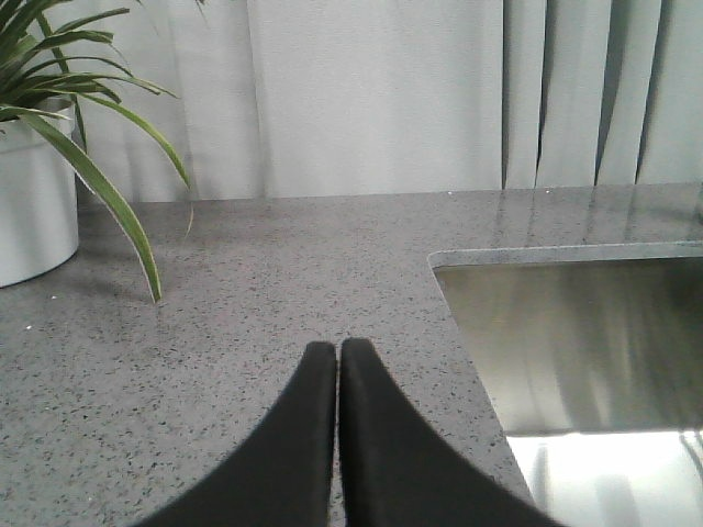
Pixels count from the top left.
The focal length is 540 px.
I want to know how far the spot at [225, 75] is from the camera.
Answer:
59.1cm
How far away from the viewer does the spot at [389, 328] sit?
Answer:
36.4cm
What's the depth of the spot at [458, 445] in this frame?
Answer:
26.5cm
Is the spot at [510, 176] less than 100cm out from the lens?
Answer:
yes
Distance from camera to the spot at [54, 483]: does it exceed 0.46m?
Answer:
no
